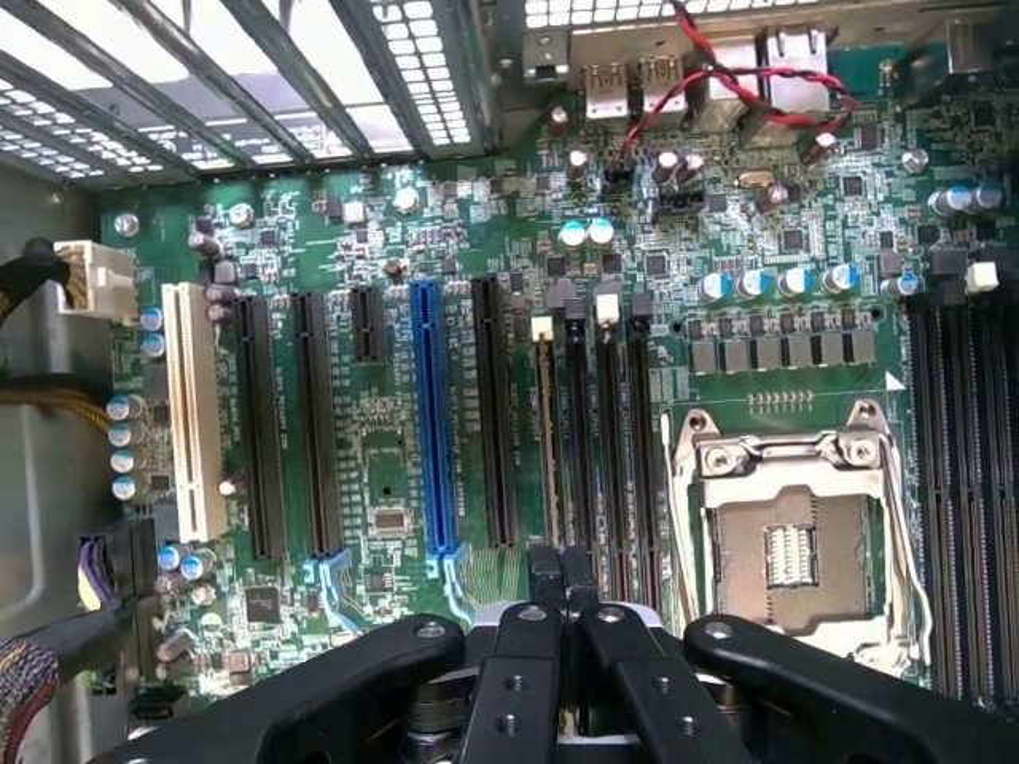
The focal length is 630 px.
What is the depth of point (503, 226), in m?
0.213
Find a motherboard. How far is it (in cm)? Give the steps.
Location: (402, 374)
Opposite edges: (115, 384), (912, 366)
Span in pixels = sqrt((912 - 115)^2 + (384 - 366)^2) = 797 px
Real span ≈ 27.3 cm
Distance = focal length * real span / span in pixels = 630 * 27.3 / 797 = 21.6 cm
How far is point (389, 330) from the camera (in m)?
0.215
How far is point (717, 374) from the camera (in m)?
0.209
